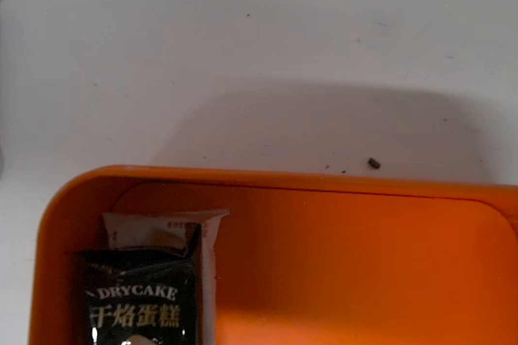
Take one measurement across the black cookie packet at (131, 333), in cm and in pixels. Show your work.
Actual size ≈ 3.8 cm
Edges: (91, 336), (200, 330)
Size in the image = √((200 − 91)² + (336 − 330)²) = 109 px
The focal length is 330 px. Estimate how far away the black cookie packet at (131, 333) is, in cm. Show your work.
Depth = focal length × actual size / size in the image = 330 × 3.8 / 109 = 11.5 cm
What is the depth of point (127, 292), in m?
0.114
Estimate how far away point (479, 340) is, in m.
0.143
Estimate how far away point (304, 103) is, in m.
0.151
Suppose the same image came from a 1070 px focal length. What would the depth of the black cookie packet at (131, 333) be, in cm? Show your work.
Depth = focal length × actual size / size in the image = 1070 × 3.8 / 109 = 37.3 cm
